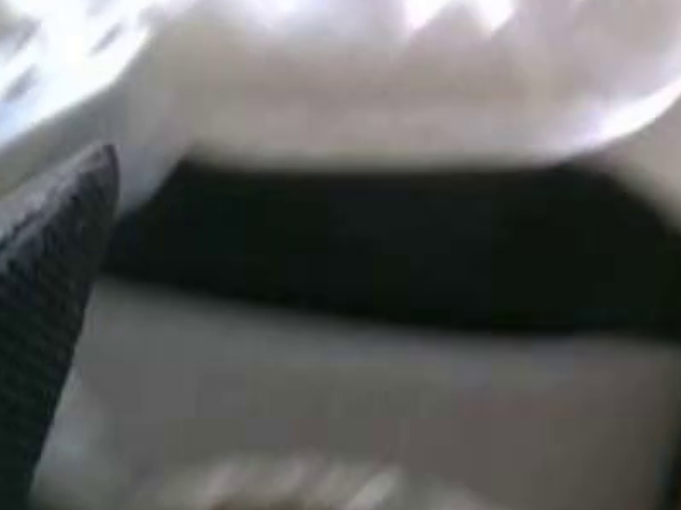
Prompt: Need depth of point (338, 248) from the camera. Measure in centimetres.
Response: 71.7 cm or so.

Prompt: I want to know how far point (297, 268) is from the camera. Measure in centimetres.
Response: It's 71.3 cm away.

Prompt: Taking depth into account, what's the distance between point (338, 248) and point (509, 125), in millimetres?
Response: Around 164 mm.

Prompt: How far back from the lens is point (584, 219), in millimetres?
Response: 793 mm from the camera.

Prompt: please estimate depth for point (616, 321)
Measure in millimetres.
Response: Depth: 850 mm.

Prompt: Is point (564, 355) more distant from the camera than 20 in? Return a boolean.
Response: true

